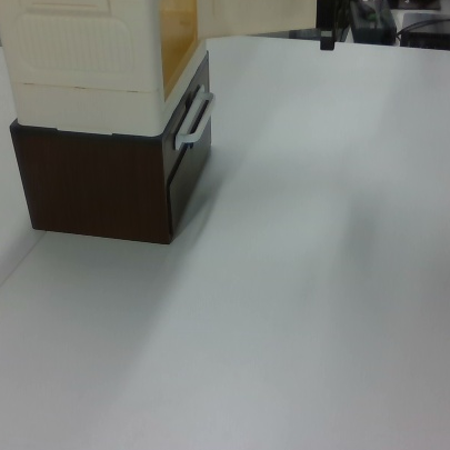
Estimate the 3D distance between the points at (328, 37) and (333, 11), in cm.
5.1
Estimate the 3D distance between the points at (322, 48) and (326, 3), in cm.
8.0
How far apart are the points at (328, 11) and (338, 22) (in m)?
0.13
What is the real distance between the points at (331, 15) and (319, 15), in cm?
1.8
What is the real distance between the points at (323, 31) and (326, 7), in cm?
4.8
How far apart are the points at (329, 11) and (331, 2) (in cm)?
1.4
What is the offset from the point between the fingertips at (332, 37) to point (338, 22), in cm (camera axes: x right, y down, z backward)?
1.5, -3.0, -2.4
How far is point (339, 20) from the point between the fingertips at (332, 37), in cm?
4.3
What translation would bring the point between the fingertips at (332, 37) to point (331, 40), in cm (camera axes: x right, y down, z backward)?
-1.3, 1.8, 4.6
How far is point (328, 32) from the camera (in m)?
1.05
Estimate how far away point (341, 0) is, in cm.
103.1
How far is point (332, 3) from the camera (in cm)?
100.0
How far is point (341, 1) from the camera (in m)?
1.03
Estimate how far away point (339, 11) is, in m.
1.03
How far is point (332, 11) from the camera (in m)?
1.01
